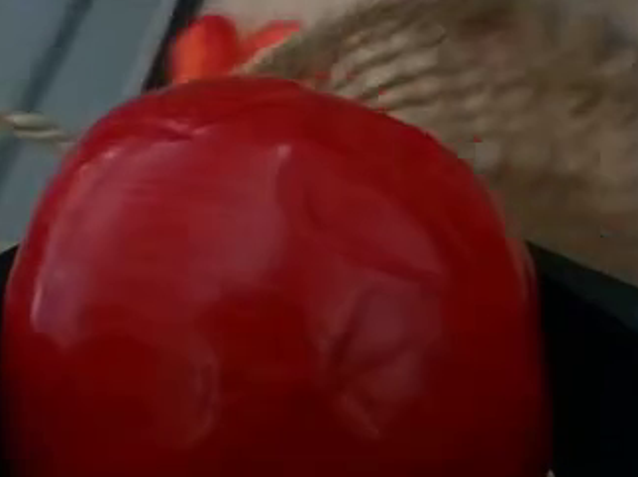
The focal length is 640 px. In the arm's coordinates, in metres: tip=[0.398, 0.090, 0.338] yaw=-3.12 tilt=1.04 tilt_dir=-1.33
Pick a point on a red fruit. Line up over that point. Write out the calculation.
Red fruit: at (268, 287)
Spot straight below the gripper: (284, 268)
Error right in the image: about 0.007 m (as if seen from straight overhead; perspective puts the point's pixel left of the landing spot)
Error up in the image: about -0.021 m
Image right, in the arm's axes = (cos(yaw), sin(yaw)) = (cos(-3.12), sin(-3.12)) = (-1.000, -0.022)
Image up, in the arm's axes = (-sin(yaw), cos(yaw)) = (0.022, -1.000)
Move = error right * image right + error up * image up = 0.007 * (-1.000, -0.022) + (-0.021) * (0.022, -1.000) = (-0.007, 0.021) m
Goal = tip + move = (0.398, 0.090) + (-0.007, 0.021) = (0.391, 0.111) m
Length of the move = sqrt((-0.007)^2 + 0.021^2) = 0.022 m
Lined up to begin with (within 0.02 m)? 0.022 >= 0.02, so no
